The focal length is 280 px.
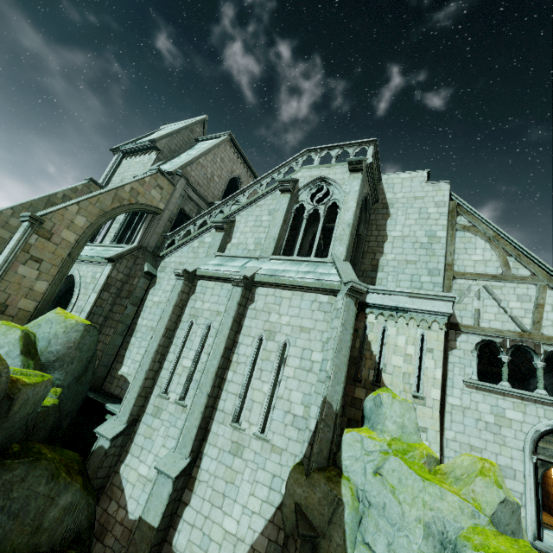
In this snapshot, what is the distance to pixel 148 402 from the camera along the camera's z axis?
10.7 meters

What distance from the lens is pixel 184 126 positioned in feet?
71.2

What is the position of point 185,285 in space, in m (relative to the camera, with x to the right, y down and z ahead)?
(-3.97, 0.40, 12.05)

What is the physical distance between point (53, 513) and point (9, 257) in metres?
8.99

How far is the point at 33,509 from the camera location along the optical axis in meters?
7.12

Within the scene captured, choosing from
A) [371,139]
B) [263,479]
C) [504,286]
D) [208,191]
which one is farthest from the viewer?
[208,191]

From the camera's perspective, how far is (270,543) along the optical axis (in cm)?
713

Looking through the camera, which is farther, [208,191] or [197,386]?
[208,191]

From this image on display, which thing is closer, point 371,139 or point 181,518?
point 181,518

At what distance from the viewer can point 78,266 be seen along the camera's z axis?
53.8ft

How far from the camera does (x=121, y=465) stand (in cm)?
980

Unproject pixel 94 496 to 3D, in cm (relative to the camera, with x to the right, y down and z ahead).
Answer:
(-574, 693, 872)

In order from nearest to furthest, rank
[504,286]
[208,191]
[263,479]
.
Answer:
[263,479] < [504,286] < [208,191]

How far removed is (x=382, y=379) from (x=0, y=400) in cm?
1140

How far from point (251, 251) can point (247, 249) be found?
0.31 meters

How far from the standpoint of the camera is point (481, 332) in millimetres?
10828

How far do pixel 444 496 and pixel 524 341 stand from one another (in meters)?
7.83

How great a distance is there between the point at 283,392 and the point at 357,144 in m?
11.6

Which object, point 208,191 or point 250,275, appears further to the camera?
point 208,191

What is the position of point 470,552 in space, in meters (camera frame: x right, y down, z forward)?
(3.28, 4.66, 4.67)

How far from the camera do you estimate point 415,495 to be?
5570mm

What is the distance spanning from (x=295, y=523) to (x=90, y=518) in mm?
6400

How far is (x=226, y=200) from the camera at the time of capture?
50.6ft
